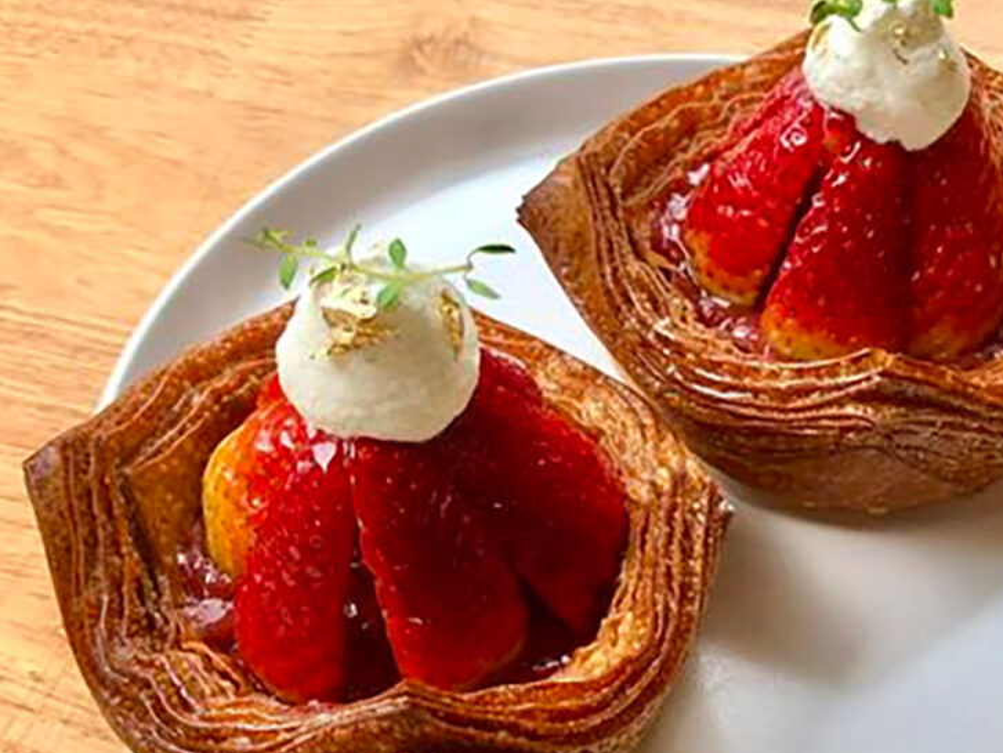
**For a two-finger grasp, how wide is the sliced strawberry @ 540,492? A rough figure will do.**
20 millimeters

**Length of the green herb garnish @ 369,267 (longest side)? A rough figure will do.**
36 millimeters

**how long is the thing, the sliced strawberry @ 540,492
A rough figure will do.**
42 millimeters

